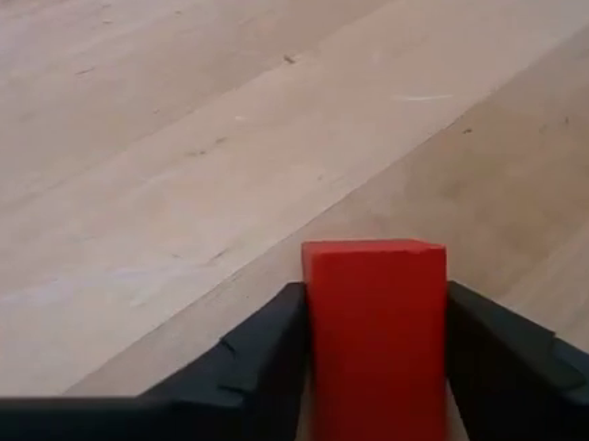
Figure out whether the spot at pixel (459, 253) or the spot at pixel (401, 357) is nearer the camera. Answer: The spot at pixel (401, 357)
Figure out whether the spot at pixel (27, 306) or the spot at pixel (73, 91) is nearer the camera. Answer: The spot at pixel (27, 306)
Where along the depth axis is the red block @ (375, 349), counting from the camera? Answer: 8.8 centimetres
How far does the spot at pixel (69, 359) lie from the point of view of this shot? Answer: 10.1 centimetres
